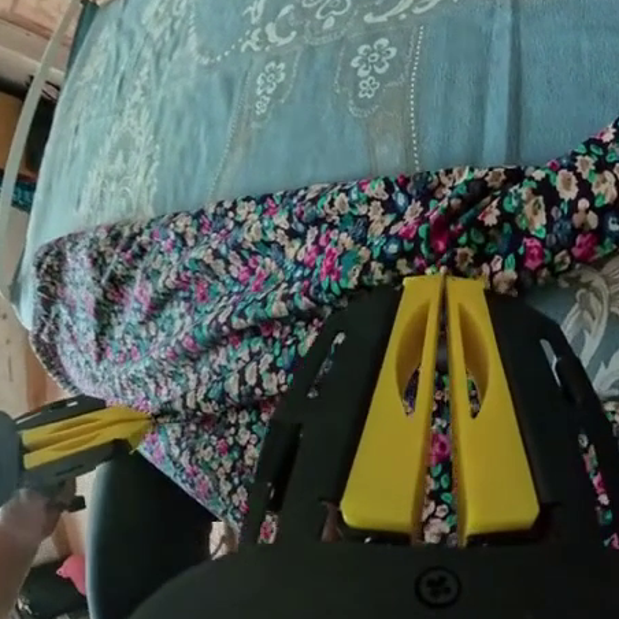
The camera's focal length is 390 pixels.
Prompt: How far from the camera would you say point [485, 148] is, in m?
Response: 0.20 m

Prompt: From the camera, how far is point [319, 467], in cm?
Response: 7 cm

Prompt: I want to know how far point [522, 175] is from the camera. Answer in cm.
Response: 18 cm

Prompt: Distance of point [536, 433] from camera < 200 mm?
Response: Yes

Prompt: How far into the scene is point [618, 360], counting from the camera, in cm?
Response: 15 cm

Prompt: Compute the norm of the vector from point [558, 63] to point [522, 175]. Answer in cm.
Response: 9 cm

